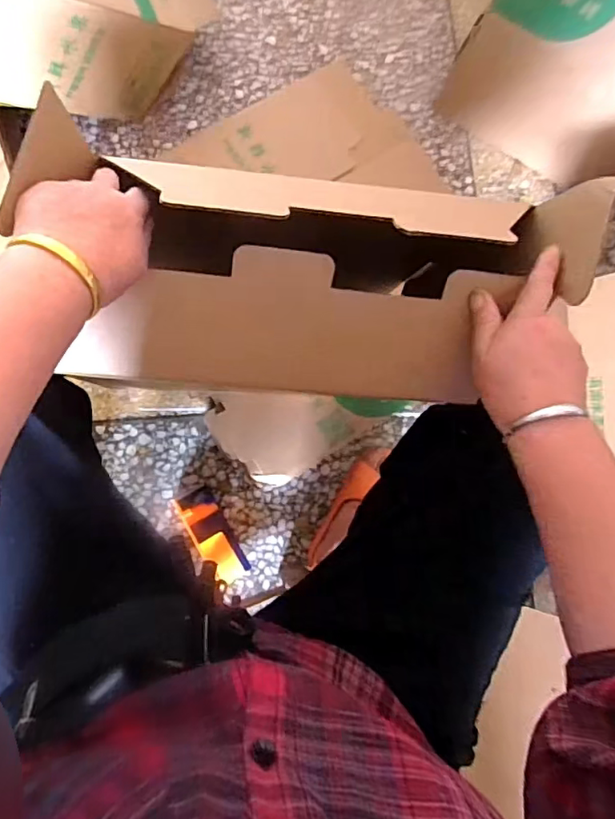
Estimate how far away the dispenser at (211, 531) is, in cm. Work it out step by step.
Edge pixels: (189, 493), (235, 581)
True size ≈ 15.7 cm
Apparent size = √((235 - 189)² + (581 - 493)²) = 99 px
Focal length ≈ 560 px
Depth = focal length · true size / apparent size = 560 · 15.7 / 99 = 88.8 cm
